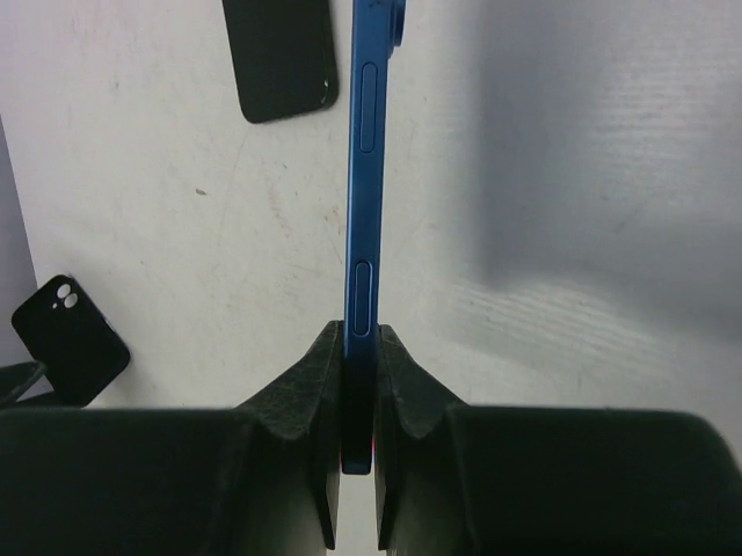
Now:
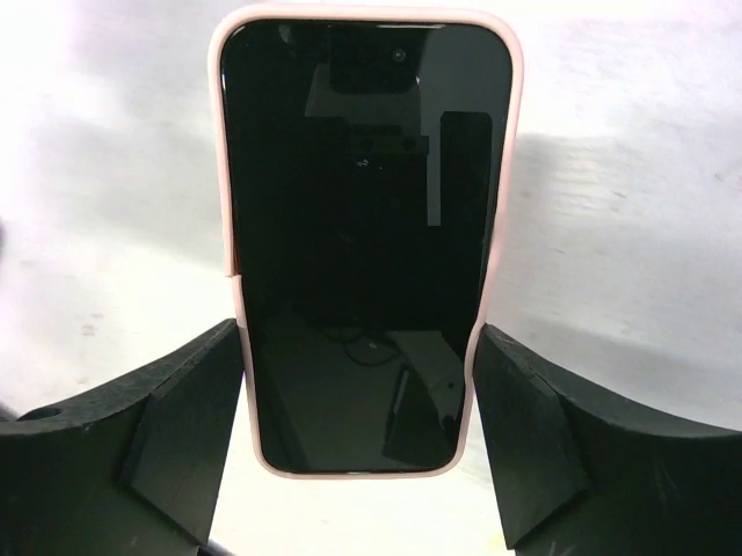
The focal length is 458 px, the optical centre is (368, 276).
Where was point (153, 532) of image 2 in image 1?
on the gripper
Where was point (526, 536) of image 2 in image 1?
on the gripper
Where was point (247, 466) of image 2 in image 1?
out of view
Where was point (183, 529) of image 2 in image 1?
on the gripper
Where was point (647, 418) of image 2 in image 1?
on the gripper
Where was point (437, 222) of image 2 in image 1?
out of view
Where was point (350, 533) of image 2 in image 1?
out of view
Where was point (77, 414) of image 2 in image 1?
on the gripper
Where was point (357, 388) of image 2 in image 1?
out of view
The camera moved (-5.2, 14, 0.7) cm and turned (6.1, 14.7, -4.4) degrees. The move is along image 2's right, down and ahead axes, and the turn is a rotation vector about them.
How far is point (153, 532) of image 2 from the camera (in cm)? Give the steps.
In image 1: it moves with the camera, so can't triangulate
Depth ≈ 8.4 cm
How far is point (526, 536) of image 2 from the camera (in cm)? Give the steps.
In image 1: it moves with the camera, so can't triangulate
Depth ≈ 9.9 cm
